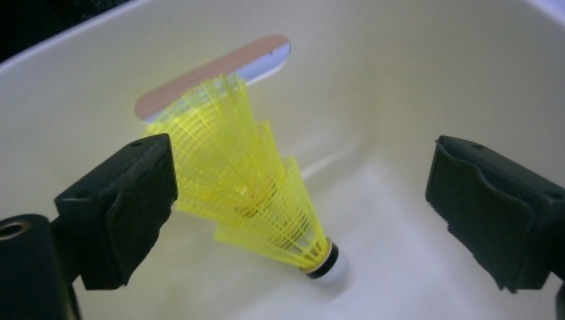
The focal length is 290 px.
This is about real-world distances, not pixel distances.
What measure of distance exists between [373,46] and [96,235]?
14.9cm

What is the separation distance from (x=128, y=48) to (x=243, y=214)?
0.095m

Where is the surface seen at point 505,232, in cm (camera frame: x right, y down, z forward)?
(5.3, 1.7, 6.8)

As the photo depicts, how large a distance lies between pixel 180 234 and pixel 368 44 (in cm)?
17.7

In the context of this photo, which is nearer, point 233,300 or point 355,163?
point 233,300

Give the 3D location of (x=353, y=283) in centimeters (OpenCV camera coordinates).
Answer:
(4.7, 8.1, 19.0)

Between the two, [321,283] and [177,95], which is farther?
[321,283]

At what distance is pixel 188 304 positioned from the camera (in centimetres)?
19.3

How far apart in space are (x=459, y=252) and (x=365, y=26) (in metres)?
0.158

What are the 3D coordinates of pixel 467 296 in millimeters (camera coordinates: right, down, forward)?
(117, 86, 181)

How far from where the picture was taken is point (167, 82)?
0.136 m

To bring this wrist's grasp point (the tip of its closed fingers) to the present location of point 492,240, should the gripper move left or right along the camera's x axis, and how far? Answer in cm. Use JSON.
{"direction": "right", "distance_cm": 4.8}

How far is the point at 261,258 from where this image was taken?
0.201 m

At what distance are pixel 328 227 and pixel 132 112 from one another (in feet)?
0.471

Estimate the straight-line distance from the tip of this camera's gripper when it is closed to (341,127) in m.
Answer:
0.115

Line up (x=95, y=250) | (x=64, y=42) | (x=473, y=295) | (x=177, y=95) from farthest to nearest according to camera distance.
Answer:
(x=473, y=295) → (x=177, y=95) → (x=64, y=42) → (x=95, y=250)

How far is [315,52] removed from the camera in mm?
158

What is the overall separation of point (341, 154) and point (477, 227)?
0.500 feet

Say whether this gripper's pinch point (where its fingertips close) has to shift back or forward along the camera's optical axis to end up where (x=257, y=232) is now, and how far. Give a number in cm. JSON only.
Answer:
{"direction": "forward", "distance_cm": 5.5}

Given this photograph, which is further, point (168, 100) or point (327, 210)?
point (327, 210)

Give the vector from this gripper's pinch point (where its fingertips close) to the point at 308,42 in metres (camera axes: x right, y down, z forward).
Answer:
(0.009, -0.057, 0.044)

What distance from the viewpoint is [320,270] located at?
170 millimetres

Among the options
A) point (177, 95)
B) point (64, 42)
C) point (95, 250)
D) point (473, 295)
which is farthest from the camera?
point (473, 295)

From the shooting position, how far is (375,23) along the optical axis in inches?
5.64

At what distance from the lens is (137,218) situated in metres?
0.074

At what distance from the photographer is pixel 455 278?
0.186 metres

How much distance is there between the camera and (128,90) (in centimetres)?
13.1
